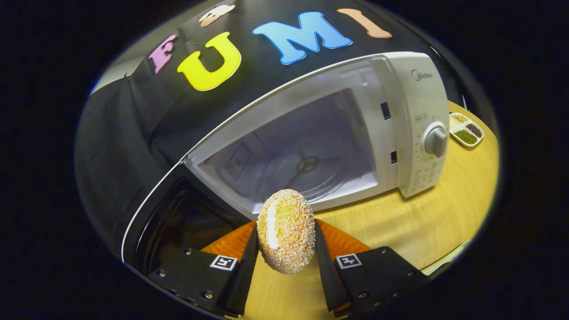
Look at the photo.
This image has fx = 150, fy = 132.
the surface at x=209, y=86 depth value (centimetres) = 49
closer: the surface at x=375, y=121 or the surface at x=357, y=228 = surface at x=375, y=121
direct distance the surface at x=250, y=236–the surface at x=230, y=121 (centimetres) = 14
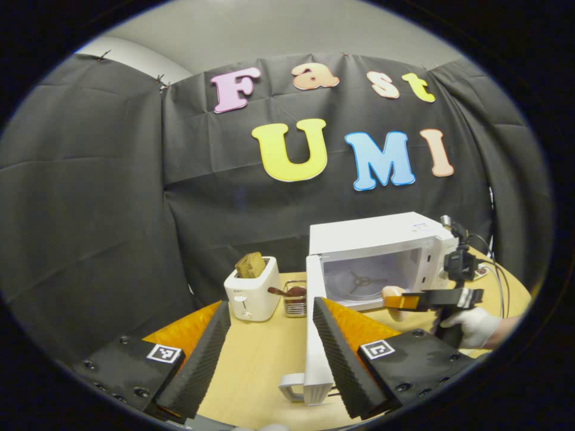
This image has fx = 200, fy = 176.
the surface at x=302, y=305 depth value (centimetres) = 54
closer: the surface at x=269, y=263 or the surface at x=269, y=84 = surface at x=269, y=263
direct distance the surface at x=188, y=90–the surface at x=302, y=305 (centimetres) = 134
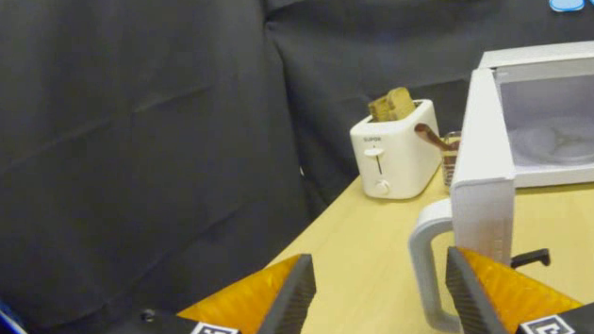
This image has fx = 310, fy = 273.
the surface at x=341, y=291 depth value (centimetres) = 42
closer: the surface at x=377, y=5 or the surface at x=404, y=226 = surface at x=404, y=226
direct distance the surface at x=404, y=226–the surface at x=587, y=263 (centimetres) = 33
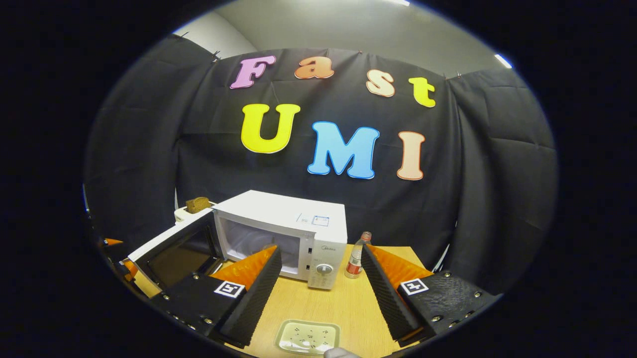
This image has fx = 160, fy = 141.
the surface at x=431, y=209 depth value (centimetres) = 75
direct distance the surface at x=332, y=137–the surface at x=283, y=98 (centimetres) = 38
